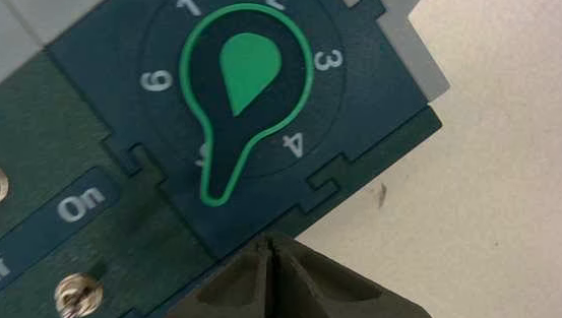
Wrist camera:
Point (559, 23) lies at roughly 27 centimetres from the camera.
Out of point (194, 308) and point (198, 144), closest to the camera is point (194, 308).
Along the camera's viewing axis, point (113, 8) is 15 centimetres out.
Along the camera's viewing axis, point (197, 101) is 14 centimetres out.
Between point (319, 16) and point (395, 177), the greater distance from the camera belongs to point (395, 177).
